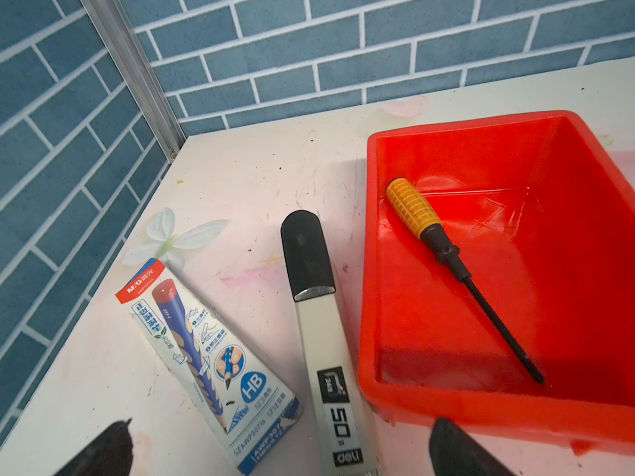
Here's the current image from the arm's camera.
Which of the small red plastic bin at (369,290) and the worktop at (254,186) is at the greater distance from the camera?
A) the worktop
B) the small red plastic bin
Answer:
A) the worktop
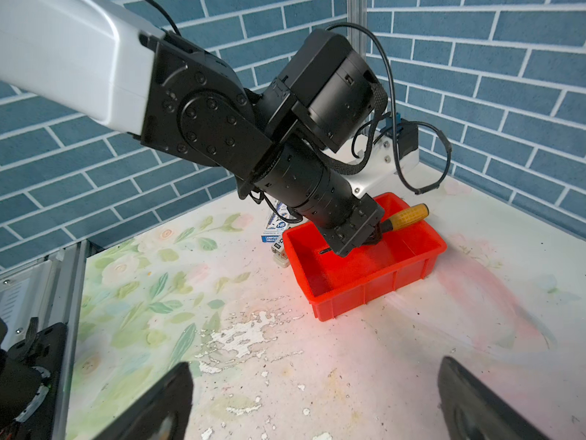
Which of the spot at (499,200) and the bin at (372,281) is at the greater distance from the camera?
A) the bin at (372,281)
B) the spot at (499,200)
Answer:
B) the spot at (499,200)
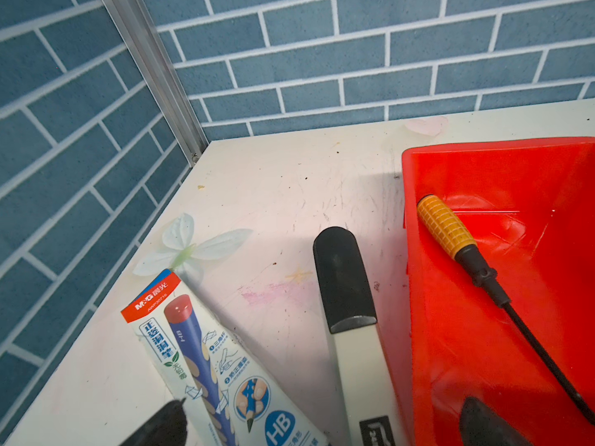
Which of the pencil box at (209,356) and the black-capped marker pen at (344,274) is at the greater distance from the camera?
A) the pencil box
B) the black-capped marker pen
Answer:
A) the pencil box
